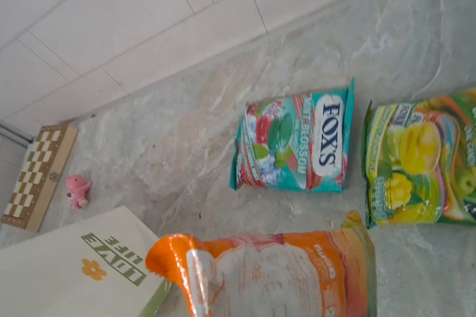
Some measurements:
Question: If the picture were reflected across its vertical centre line, is the orange packet at 301,309 then to the right or left of the green packet at 466,155?
Answer: right

Question: If you stuck a marker halfway between the green packet at 466,155 and the teal packet at 295,130, which side of the marker would the green packet at 466,155 be on, right or left?
Answer: right

